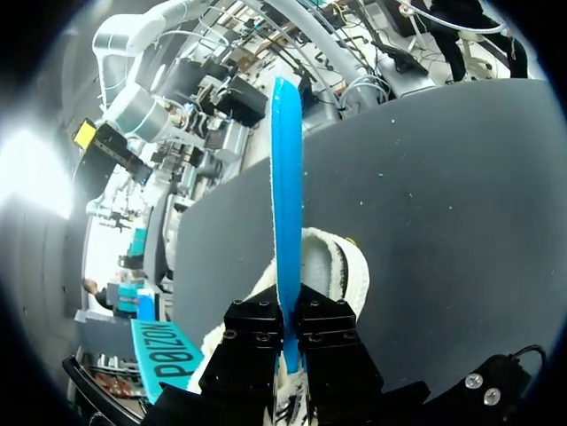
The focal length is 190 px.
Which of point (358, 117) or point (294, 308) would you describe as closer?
point (294, 308)

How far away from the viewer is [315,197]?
0.689 feet

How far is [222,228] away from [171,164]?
395.8 cm

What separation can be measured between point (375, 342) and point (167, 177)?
4.423 metres

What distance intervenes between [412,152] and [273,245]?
19.6cm

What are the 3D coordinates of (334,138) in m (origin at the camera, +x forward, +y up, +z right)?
(0.213, 0.099, 0.057)

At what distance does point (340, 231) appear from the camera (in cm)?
17.9

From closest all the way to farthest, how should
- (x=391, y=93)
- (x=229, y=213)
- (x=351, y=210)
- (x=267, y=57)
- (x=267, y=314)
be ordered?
(x=267, y=314)
(x=351, y=210)
(x=229, y=213)
(x=391, y=93)
(x=267, y=57)

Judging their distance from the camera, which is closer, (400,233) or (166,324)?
(400,233)

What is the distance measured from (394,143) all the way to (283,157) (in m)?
0.155

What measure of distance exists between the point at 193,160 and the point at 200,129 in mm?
410

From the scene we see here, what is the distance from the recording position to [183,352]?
28.6 centimetres

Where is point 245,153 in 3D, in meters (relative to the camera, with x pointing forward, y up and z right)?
(1.949, 0.718, -0.474)

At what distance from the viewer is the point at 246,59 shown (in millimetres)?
3050

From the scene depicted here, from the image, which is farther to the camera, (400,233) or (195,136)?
(195,136)

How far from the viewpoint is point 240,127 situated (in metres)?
1.903

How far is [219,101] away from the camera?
5.505 ft

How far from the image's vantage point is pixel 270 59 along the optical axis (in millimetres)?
2701

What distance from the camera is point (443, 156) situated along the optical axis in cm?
12.0

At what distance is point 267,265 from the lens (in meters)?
0.234

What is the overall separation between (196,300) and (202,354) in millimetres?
131

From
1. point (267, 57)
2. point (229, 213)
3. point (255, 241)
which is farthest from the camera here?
point (267, 57)

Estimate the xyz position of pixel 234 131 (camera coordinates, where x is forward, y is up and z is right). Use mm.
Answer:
(1822, 935, -591)
